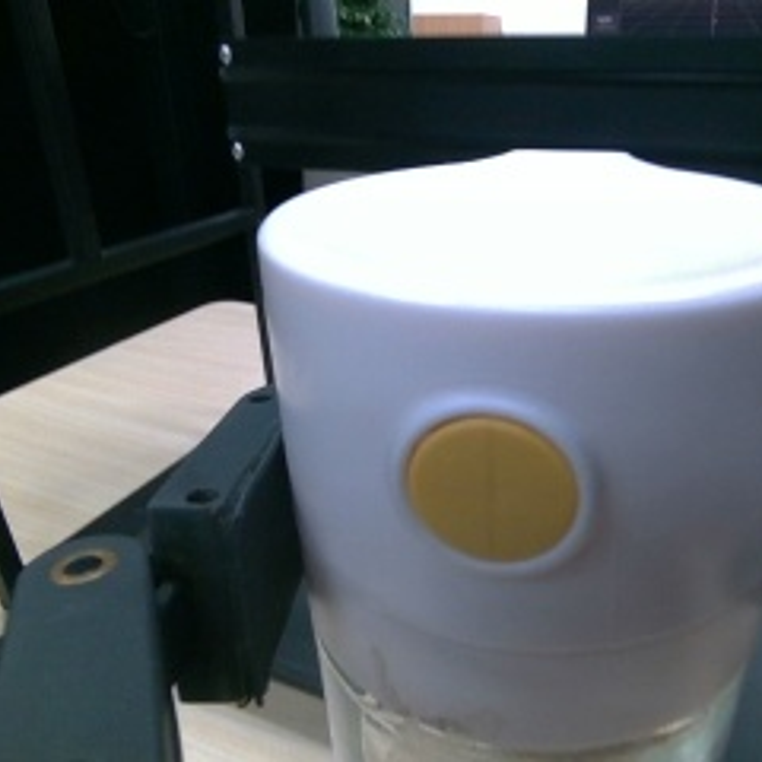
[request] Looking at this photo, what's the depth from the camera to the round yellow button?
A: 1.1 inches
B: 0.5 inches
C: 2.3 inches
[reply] C
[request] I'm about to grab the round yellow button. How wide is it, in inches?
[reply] 0.6 inches
